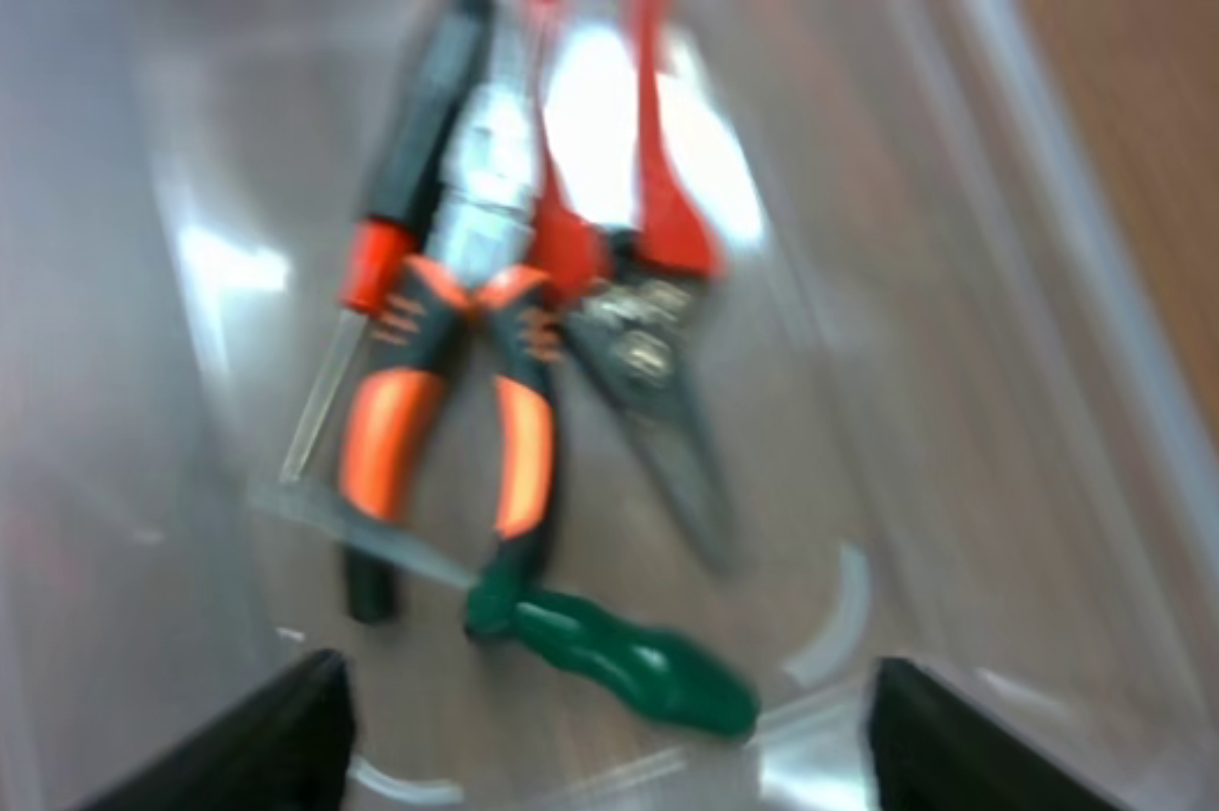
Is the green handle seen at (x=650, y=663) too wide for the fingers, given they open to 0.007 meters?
yes

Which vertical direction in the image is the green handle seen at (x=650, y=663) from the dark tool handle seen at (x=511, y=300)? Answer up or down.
down

